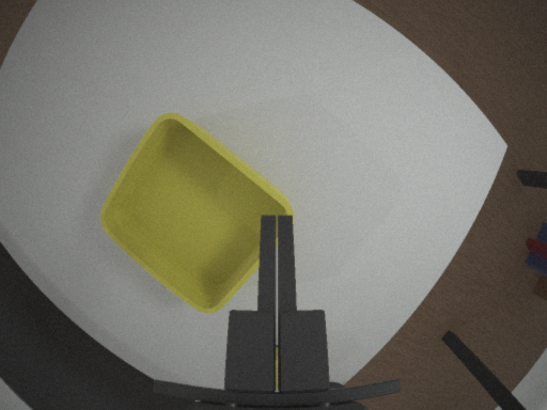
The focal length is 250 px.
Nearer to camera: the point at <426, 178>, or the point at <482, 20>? point at <426, 178>
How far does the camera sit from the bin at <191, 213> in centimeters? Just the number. 32.9
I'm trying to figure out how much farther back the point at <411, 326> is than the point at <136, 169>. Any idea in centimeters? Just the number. 107.5
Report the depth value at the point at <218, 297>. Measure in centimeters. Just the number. 30.3
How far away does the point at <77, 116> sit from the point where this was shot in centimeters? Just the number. 30.6
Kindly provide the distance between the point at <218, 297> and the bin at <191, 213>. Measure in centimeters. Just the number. 11.8
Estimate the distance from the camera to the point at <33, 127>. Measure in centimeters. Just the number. 30.5
